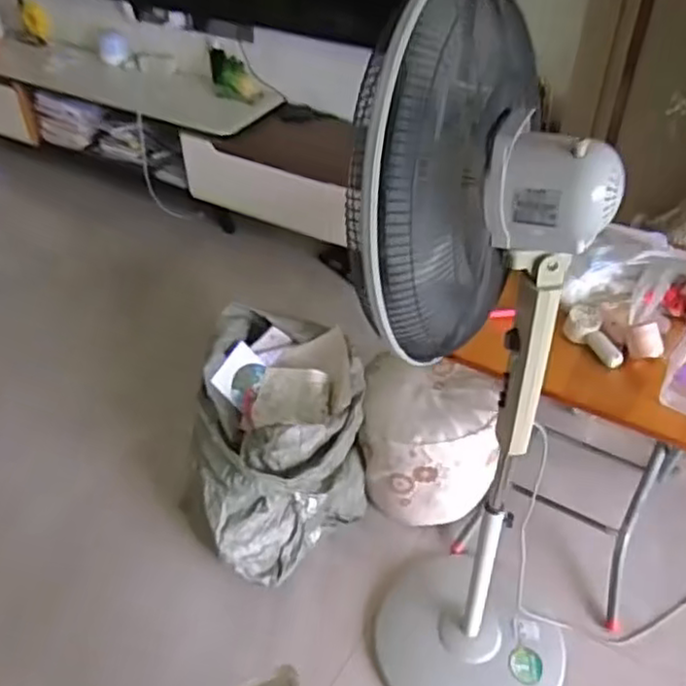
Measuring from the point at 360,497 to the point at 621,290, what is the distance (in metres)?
0.78

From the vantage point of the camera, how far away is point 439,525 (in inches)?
67.97

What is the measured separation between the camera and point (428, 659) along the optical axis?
1491 mm

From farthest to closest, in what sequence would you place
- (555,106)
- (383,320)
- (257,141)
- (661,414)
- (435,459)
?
(257,141), (555,106), (435,459), (661,414), (383,320)

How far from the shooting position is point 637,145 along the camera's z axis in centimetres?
200.8

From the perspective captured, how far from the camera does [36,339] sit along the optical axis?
8.032 feet

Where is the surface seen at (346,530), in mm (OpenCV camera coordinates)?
(8, 456, 1701)

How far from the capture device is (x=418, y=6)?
0.65 meters

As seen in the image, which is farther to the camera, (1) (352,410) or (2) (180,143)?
(2) (180,143)

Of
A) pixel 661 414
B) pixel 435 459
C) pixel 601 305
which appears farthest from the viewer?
pixel 435 459

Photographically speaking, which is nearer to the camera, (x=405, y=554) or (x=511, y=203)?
(x=511, y=203)

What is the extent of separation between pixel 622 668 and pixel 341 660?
61.1 centimetres

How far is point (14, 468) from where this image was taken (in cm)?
246.1

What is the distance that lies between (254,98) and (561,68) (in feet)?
3.64

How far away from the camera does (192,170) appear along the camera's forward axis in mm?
2732

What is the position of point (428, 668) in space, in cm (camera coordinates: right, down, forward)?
(18.0, 69.1, 147.9)

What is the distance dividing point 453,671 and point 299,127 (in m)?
2.02

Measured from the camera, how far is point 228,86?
2.54m

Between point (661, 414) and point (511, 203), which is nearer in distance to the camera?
point (511, 203)

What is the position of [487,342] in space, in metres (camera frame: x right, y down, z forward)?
(0.244, -0.001, 1.178)

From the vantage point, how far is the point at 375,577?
1620mm

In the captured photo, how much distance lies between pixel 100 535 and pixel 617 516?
48.12 inches

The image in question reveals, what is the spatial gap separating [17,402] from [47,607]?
3.444 ft
